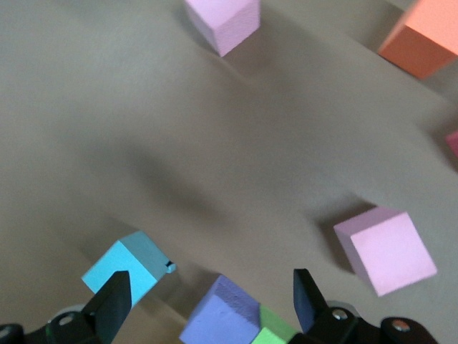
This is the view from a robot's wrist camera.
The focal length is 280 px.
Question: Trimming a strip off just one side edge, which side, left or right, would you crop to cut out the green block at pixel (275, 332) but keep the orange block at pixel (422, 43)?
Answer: left

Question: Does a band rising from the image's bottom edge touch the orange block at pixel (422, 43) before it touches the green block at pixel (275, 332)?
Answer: no

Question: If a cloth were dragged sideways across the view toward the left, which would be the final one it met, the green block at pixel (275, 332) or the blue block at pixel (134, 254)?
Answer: the blue block

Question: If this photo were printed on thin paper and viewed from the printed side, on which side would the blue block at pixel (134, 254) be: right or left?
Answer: left

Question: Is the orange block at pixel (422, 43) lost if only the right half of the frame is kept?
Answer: no

